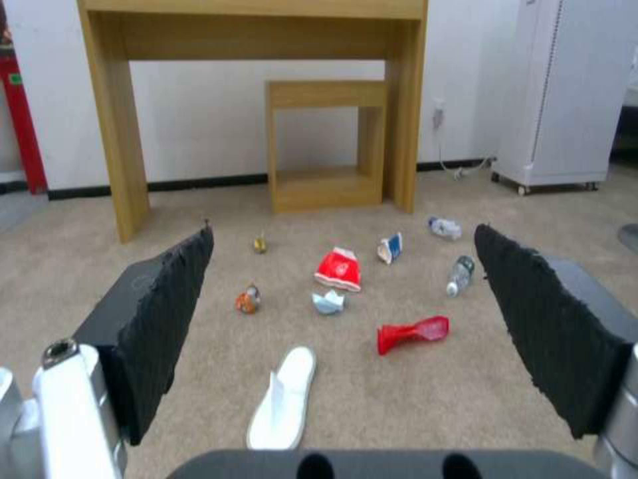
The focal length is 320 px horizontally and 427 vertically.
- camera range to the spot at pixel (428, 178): 6.9 ft
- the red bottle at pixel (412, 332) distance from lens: 2.7 ft
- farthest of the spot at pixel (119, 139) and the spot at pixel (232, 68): the spot at pixel (232, 68)
